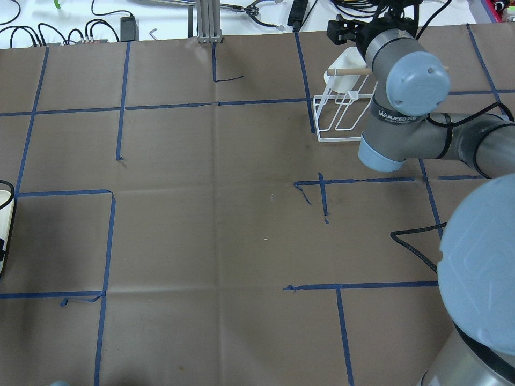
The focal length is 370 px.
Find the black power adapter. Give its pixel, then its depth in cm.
(129, 28), 120.6 cm
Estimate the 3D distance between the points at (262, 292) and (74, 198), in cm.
48.8
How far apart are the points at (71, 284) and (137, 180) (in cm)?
27.7
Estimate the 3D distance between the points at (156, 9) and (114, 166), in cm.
63.1
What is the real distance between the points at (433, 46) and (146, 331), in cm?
103.9
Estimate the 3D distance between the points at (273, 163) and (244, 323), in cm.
37.6
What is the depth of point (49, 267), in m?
0.83
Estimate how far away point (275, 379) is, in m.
0.71
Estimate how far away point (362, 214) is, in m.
0.84
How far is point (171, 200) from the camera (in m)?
0.87
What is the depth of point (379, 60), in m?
0.56
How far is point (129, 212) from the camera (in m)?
0.87
